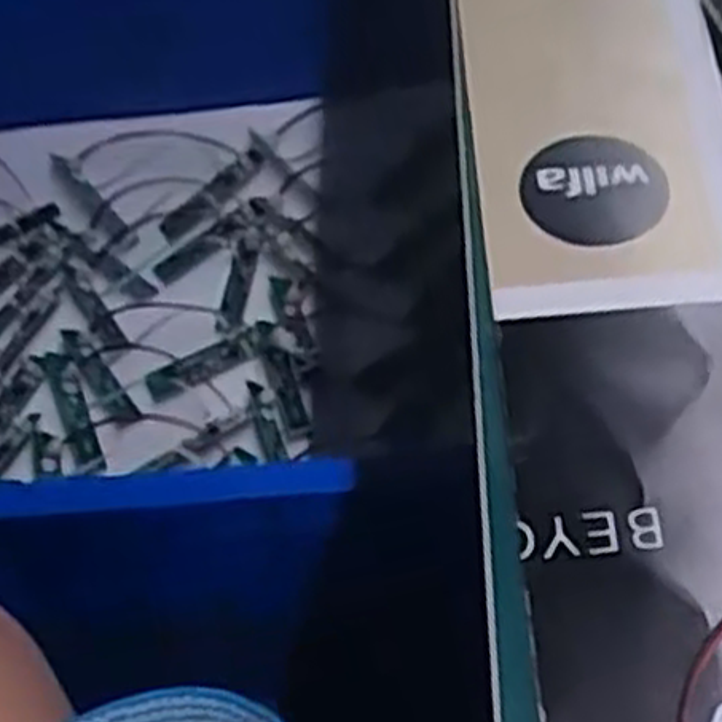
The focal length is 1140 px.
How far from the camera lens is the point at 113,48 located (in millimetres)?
858

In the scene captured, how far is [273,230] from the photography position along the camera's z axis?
79.1 centimetres

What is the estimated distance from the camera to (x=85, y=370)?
0.747m

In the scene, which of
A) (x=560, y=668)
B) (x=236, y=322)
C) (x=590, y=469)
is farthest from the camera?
(x=236, y=322)

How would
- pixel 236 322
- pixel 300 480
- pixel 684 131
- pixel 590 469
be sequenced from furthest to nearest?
1. pixel 236 322
2. pixel 300 480
3. pixel 684 131
4. pixel 590 469

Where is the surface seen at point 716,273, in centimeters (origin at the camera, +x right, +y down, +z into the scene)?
(9.5, -2.4, 30.2)

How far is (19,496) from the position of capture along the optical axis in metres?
0.506

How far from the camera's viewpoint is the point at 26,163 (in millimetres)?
862

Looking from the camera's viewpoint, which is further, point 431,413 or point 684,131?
point 431,413

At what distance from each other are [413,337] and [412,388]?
0.043 meters

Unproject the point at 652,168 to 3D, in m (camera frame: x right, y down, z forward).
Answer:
(0.085, -0.056, 0.334)

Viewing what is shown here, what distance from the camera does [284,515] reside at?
0.498 m

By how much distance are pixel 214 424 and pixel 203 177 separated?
0.185 metres

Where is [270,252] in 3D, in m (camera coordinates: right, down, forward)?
(-0.056, -0.068, 0.786)

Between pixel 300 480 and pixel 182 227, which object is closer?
pixel 300 480

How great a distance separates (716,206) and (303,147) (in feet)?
1.720

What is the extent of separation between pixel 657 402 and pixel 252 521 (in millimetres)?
259

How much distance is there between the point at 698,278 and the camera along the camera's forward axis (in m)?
0.302

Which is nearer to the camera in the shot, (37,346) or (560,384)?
(560,384)

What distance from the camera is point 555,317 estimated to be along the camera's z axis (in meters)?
0.304

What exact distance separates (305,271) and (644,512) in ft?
1.693

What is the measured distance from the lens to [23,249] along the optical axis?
0.817 meters

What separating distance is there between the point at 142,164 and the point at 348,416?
0.230 metres
